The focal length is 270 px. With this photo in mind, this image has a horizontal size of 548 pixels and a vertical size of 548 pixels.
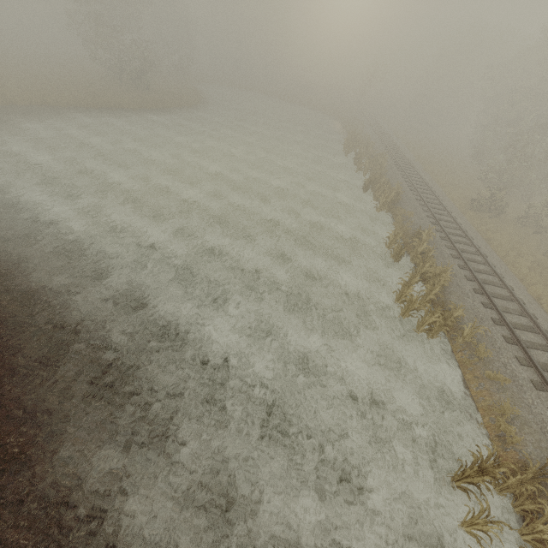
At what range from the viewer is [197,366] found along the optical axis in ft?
29.3

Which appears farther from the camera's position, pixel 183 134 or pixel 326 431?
pixel 183 134

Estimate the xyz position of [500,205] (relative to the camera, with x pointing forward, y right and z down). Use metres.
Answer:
(22.30, 18.43, -5.54)

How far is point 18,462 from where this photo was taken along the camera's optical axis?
630 cm

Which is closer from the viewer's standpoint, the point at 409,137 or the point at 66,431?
the point at 66,431

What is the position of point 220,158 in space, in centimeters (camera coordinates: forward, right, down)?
(2405, -470, -1011)

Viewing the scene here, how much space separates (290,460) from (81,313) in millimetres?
8344

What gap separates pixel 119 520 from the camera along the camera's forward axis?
19.4 ft

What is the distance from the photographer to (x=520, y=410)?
895cm

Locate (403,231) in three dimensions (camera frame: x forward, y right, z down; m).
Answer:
(18.39, 8.71, -2.84)

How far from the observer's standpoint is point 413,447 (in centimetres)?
826

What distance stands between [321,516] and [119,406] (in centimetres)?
595

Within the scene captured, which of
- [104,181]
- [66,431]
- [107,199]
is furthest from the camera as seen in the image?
[104,181]

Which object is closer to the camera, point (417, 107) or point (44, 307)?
point (44, 307)

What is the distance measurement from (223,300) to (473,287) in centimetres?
1235

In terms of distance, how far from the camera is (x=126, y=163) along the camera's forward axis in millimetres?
19828

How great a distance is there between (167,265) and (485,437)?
13350 millimetres

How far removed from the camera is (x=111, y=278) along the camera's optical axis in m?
11.1

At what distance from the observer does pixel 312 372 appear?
957 cm

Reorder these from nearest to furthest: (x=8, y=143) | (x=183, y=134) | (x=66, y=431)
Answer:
(x=66, y=431) → (x=8, y=143) → (x=183, y=134)
